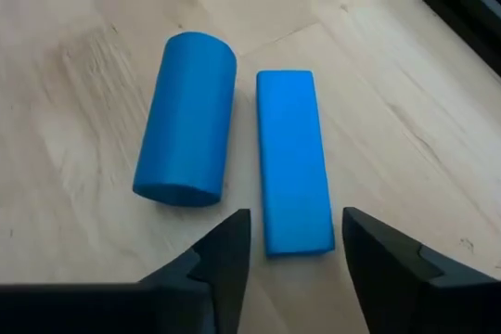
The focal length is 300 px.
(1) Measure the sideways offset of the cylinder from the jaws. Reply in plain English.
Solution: The side offset from the fingertips to the cylinder works out to 0.04 m left.
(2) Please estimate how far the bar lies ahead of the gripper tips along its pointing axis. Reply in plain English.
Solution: Along the tool axis, the bar sits beyond the tool tip by 0.01 m.
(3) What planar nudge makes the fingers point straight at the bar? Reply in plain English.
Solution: To point right at the bar, I need to shift 0.00 m left and 0.02 m up.
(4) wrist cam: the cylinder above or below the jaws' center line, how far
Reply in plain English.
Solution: The gripper-frame vertical offset from the gripper line to the cylinder comes out to 0.04 m up.
